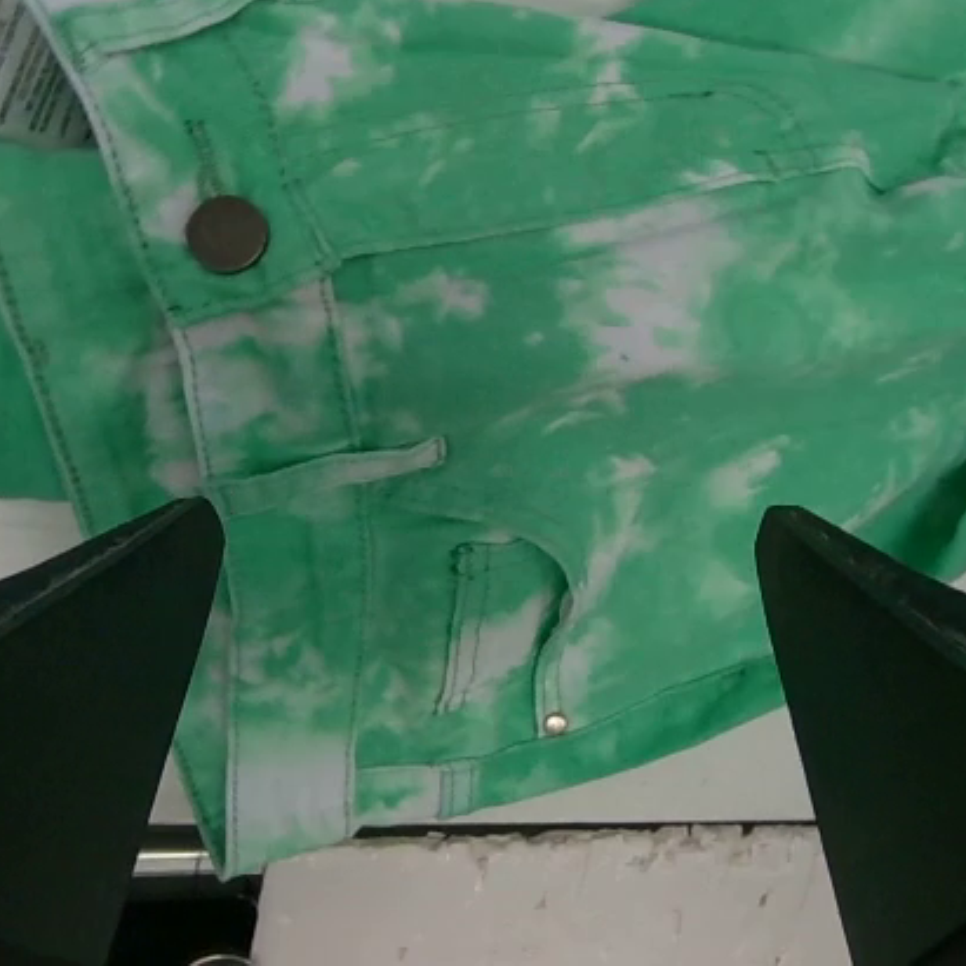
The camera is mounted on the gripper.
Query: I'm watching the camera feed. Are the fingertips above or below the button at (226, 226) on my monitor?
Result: The fingertips appear below the button at (226, 226) in the photo.
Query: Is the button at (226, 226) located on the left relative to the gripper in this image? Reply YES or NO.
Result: YES.
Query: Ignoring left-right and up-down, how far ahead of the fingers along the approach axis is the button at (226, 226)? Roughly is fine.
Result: Roughly 8 centimetres ahead of the tips.
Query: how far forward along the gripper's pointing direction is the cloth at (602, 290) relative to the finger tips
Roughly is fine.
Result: Close to 9 centimetres.
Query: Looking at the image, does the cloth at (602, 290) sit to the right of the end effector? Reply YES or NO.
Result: YES.
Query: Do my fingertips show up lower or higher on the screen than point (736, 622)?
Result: In the photo, the fingertips appear higher than point (736, 622).
